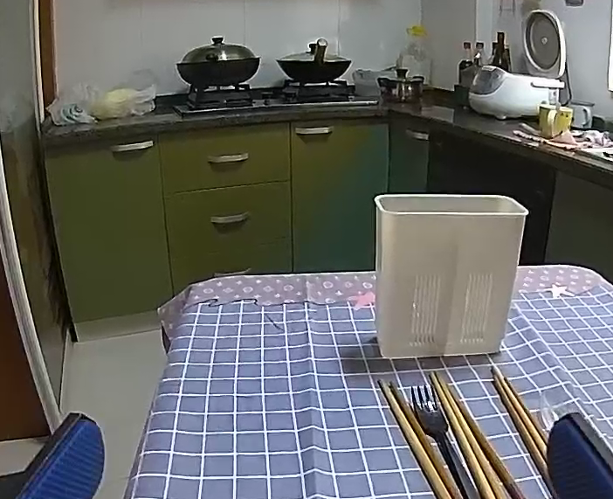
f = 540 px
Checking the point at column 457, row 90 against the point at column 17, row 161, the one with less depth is the point at column 17, row 161.
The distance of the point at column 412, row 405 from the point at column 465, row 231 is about 0.6 feet.
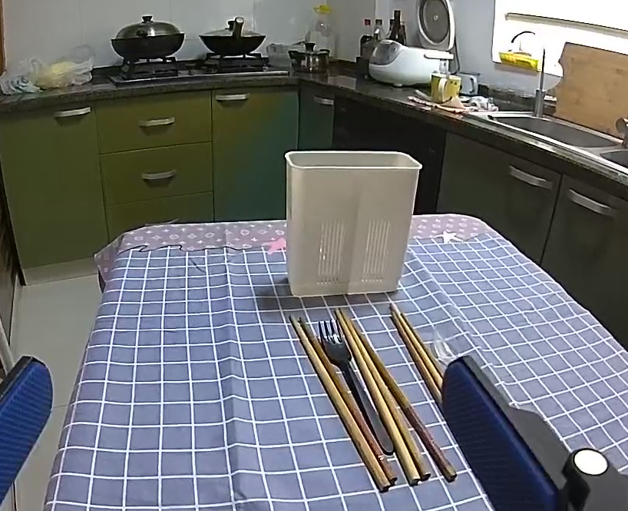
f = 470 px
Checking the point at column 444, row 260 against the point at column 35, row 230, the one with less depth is the point at column 444, row 260.
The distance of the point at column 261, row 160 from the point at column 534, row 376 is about 5.8 feet.
